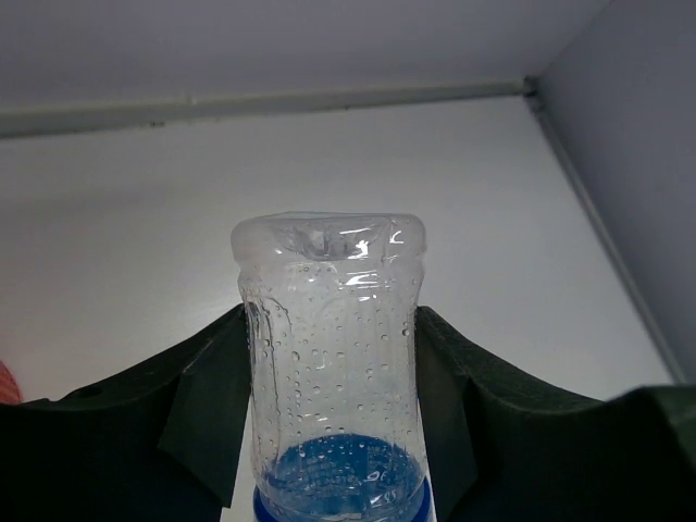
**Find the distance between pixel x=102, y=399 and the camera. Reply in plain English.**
Seen from the camera, pixel x=102, y=399 lies at a depth of 0.07 m.

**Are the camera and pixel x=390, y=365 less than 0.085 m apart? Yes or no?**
no

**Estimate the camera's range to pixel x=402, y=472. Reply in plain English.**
The scene depth at pixel x=402, y=472 is 0.14 m.

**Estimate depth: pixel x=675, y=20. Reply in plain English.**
Pixel x=675, y=20 sits 0.51 m from the camera.

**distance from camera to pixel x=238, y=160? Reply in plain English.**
The distance from the camera to pixel x=238, y=160 is 0.44 m.

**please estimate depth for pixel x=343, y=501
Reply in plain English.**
Pixel x=343, y=501 appears at a camera distance of 0.14 m.

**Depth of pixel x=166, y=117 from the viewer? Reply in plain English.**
In this image, the depth of pixel x=166, y=117 is roughly 0.43 m.

